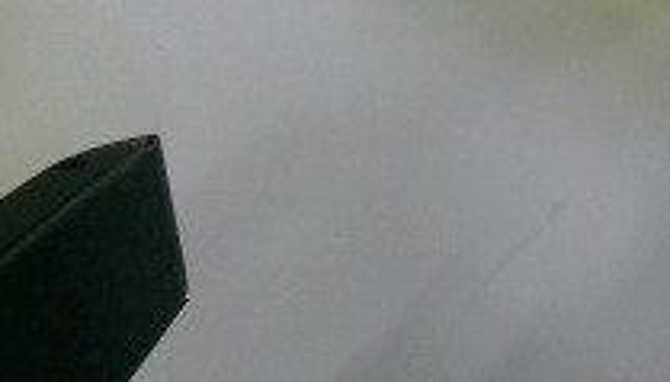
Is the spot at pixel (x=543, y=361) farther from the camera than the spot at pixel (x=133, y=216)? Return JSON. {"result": true}
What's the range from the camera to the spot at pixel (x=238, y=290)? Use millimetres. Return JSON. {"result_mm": 151}
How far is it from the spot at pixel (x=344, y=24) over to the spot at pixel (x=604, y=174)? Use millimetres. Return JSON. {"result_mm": 78}
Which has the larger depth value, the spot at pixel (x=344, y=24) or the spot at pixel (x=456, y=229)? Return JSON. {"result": "spot at pixel (x=344, y=24)"}
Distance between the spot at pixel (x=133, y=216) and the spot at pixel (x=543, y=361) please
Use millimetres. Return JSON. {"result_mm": 82}
